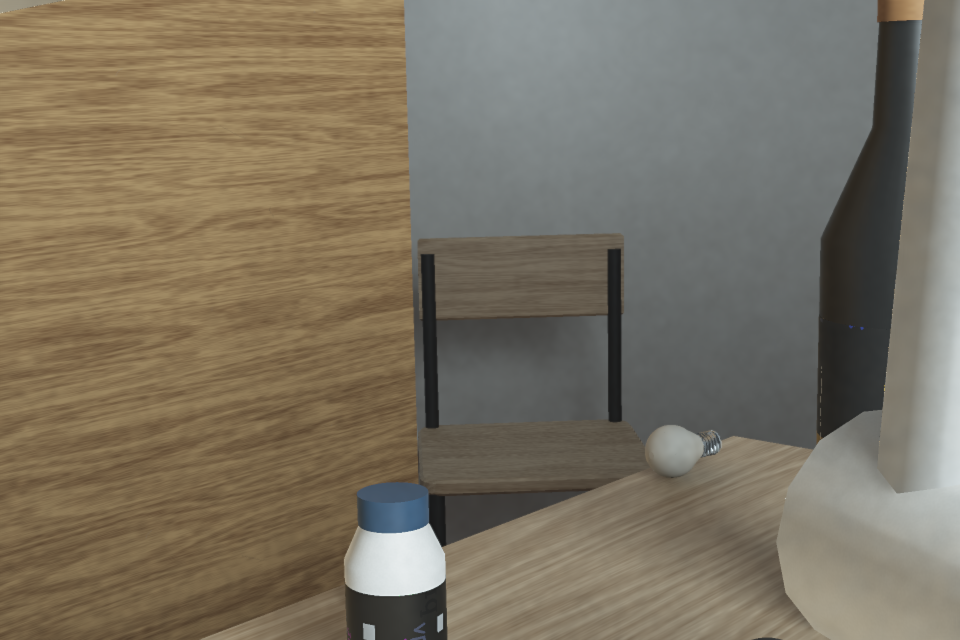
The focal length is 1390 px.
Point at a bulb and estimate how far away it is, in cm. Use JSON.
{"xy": [679, 449], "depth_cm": 90.5}
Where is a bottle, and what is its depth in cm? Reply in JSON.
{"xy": [395, 567], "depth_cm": 56.8}
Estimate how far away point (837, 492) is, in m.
0.417
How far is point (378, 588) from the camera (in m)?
0.568
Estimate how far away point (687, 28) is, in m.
3.347
